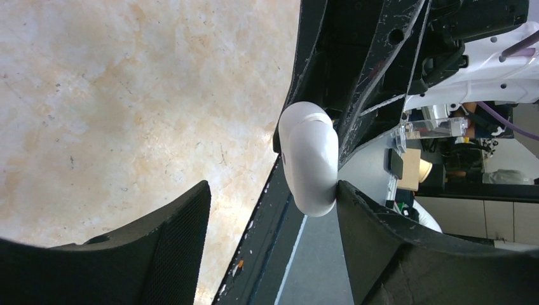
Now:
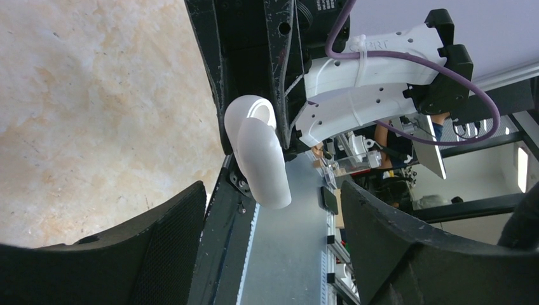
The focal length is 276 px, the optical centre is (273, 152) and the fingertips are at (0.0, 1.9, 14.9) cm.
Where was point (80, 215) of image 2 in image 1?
[164, 158]
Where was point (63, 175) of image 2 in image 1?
[151, 117]
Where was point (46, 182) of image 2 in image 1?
[137, 124]
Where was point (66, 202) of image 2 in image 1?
[153, 144]
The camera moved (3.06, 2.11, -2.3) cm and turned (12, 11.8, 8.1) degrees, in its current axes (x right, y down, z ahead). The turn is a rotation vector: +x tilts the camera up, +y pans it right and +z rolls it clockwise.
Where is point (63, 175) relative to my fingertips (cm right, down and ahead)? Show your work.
In image 1: (151, 117)
Lens distortion: small
Without the rotation = (151, 117) rotated by (-12, -11.8, -8.1) degrees = (75, 199)
Disparity in y = 199 - 175 = 24 px
Pixels from centre = 199 - 152 = 47 px
Depth = (focal length * move down - pixels from centre * move ahead) / disparity = (276 * 2.11 - 47 * (-2.3)) / 24 = (582.36 - (-108.1)) / 24 = 690.46 / 24 = 28.8 cm
Right of the camera: about -22.3 cm
Down from the camera: about 2.4 cm
From the fingertips = (right, down, depth) - fingertips = (-22.3, 2.4, 28.8) - (0.0, 1.9, 14.9) = (-22.3, 0.5, 13.9) cm
Would the fingertips close on that exact spot? no
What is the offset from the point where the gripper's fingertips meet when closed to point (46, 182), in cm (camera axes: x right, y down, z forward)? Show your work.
In image 1: (137, 124)
Lens distortion: small
Without the rotation = (137, 124) rotated by (-12, -11.8, -8.1) degrees = (57, 209)
Disparity in y = 209 - 182 = 27 px
Pixels from centre = 209 - 152 = 57 px
Depth = (focal length * move down - pixels from centre * move ahead) / disparity = (276 * 2.11 - 57 * (-2.3)) / 27 = (582.36 - (-131.1)) / 27 = 713.46 / 27 = 26.4 cm
Right of the camera: about -22.2 cm
Down from the camera: about 2.9 cm
From the fingertips = (right, down, depth) - fingertips = (-22.2, 2.9, 26.4) - (0.0, 1.9, 14.9) = (-22.2, 1.0, 11.5) cm
Would the fingertips close on that exact spot? no
